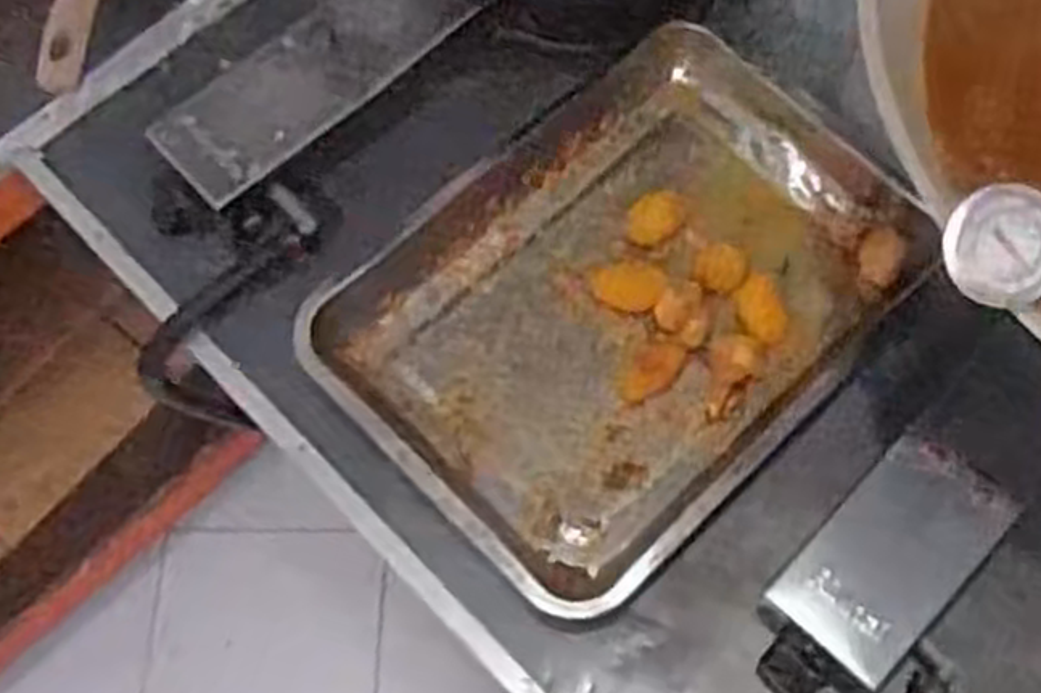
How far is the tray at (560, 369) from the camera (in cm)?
80.7
